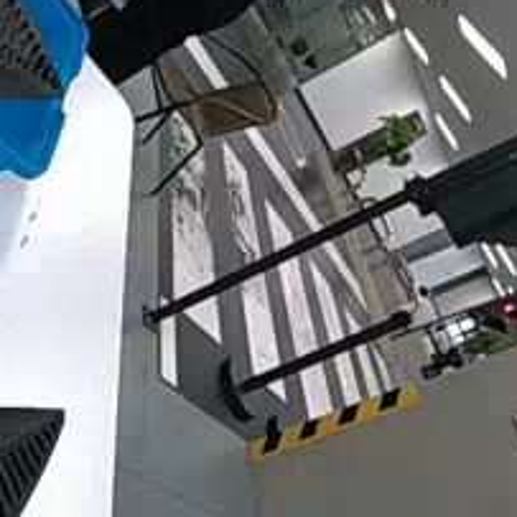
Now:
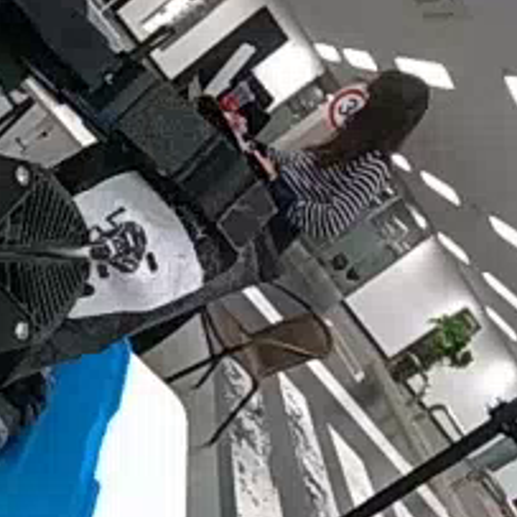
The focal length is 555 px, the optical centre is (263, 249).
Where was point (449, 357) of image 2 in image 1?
[390, 156]
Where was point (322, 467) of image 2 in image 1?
[254, 232]
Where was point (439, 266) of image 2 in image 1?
[399, 64]
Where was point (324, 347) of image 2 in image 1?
[269, 114]
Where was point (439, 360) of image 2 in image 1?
[380, 158]
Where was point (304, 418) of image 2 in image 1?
[242, 189]
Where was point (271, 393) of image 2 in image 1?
[214, 161]
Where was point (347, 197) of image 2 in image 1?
out of view
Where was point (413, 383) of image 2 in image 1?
[352, 176]
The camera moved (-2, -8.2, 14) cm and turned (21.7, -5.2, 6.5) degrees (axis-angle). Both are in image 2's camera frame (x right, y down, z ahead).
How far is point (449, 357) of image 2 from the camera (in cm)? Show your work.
Match in image 1: (390, 156)
Lens distortion: small
With the camera's turn undone = (390, 156) rotated by (-21.7, 5.2, -6.5) degrees = (446, 351)
Disparity in y = 351 − 357 = -6 px, too small to triangulate
Depth by eye ≈ 563.1 cm
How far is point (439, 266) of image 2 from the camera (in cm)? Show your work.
Match in image 1: (399, 64)
Lens distortion: small
With the camera's turn undone = (399, 64) rotated by (-21.7, 5.2, -6.5) degrees = (435, 262)
Disparity in x = 435 − 439 = -4 px, too small to triangulate
Depth by eye ≈ 569.1 cm
